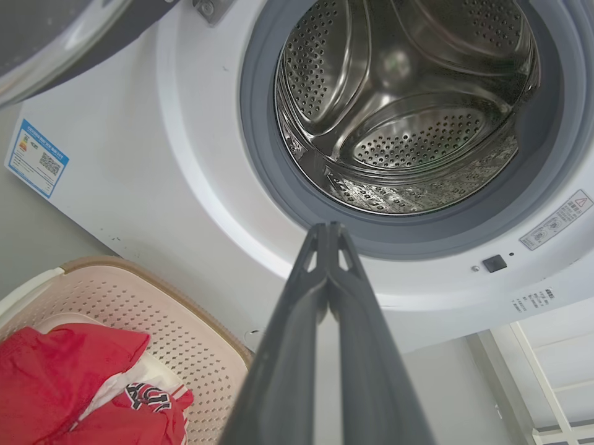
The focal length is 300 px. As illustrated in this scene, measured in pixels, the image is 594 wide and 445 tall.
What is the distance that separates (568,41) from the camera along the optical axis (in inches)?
8.28

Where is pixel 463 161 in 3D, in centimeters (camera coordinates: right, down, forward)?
(38.0, -14.1, 66.3)

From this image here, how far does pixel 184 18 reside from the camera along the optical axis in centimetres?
28.9

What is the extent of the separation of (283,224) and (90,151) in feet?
0.828

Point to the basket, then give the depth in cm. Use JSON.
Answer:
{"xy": [187, 321], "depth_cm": 44.4}

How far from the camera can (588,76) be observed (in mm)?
220

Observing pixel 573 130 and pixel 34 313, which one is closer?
pixel 573 130

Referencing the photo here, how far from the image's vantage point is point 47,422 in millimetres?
332

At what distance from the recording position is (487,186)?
357 millimetres

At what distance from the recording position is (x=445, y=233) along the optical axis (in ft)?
1.190

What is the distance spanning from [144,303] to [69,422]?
144 mm

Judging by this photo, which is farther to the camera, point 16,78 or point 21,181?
point 21,181

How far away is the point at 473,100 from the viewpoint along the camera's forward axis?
0.592 m

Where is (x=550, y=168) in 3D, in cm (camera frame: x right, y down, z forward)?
(25.0, -5.3, 27.2)

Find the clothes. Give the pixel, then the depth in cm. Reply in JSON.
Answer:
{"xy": [57, 382], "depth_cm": 35.4}

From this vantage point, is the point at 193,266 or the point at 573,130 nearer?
the point at 573,130

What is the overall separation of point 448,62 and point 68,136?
0.626 metres

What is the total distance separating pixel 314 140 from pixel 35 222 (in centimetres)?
53.5

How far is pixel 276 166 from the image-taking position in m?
0.364
